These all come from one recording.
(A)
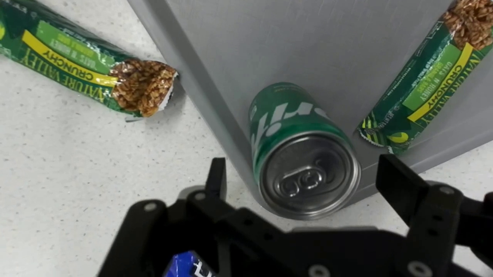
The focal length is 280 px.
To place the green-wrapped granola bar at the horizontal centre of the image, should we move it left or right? Left.
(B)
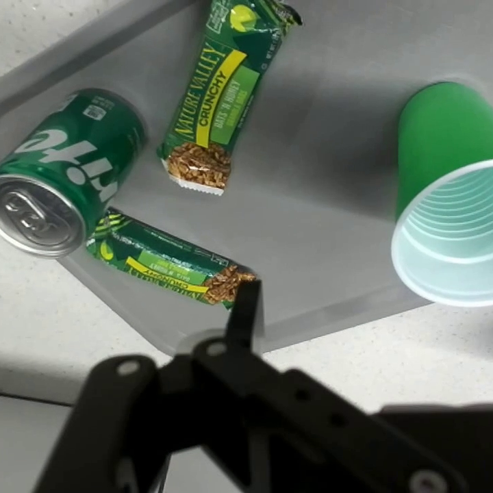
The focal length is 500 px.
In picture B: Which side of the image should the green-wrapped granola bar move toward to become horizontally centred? Right.
